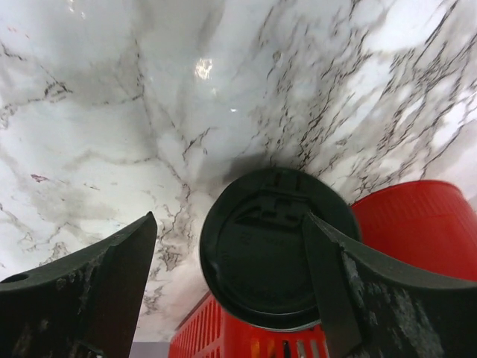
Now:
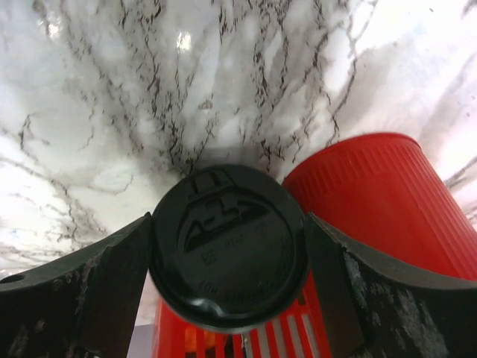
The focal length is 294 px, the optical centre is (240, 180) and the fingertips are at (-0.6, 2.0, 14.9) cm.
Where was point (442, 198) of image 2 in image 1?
out of view
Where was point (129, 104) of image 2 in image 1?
[287, 132]
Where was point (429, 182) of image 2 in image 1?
out of view
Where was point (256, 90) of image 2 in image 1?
[382, 137]
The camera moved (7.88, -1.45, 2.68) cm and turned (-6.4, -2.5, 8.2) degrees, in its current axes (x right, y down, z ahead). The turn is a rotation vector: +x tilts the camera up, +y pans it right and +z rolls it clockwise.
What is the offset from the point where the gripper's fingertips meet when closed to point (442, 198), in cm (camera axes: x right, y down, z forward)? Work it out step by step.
Match in image 1: out of view, so can't triangulate
Estimated depth: about 15.9 cm
Right of the camera: about 11.1 cm
Down from the camera: about 1.0 cm
From the fingertips = (right, down, depth) - fingertips = (11.1, 1.0, 15.9) - (-0.6, 2.0, 14.9) = (11.7, -1.0, 1.0) cm
Is that point where the fingertips would close? no
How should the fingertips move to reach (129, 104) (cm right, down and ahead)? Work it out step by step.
Match in image 1: (287, 132)
Lens distortion: small
Without the rotation = (287, 132) rotated by (6.4, 2.5, -8.2) degrees = (292, 90)
Disparity in x = 292 - 129 = 163 px
Pixels from centre = 292 - 240 = 52 px
Depth = (focal length * move right - pixels from centre * move ahead) / disparity = (294 * 7.88 - 52 * 2.68) / 163 = (2316.72 - 139.36) / 163 = 2177.36 / 163 = 13.4 cm
Right of the camera = (x - centre x) * depth / focal length = (129 - 240) * 13.4 / 294 = -5.1 cm
Down from the camera = (y - centre y) * depth / focal length = (104 - 180) * 13.4 / 294 = -3.5 cm
From the fingertips = (right, down, depth) - fingertips = (-5.1, -3.5, 13.4) - (-0.6, 2.0, 14.9) = (-4.5, -5.5, -1.5) cm
Is that point where the fingertips would close? no
